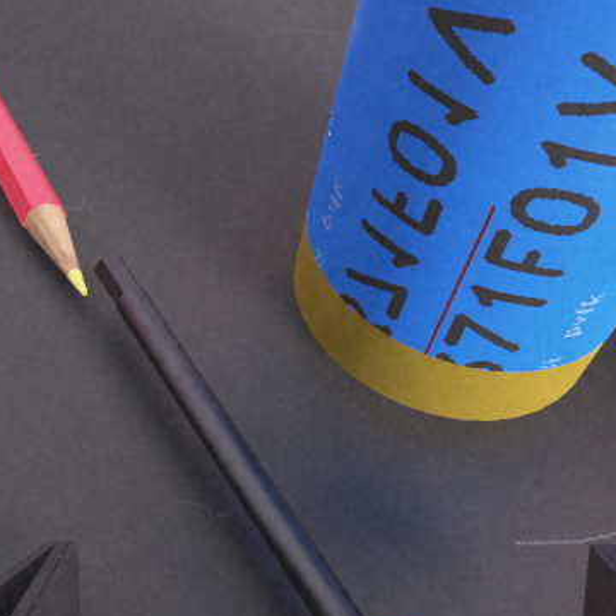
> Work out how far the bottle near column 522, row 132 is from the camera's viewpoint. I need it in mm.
114 millimeters
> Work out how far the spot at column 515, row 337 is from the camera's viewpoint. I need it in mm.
141 millimeters
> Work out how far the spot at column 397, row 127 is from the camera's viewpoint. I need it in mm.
126 millimeters
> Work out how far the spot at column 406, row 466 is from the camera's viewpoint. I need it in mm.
148 millimeters
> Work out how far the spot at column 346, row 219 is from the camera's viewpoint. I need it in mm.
144 millimeters
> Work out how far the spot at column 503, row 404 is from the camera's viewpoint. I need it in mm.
156 millimeters
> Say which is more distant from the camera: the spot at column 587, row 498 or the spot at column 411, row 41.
the spot at column 587, row 498
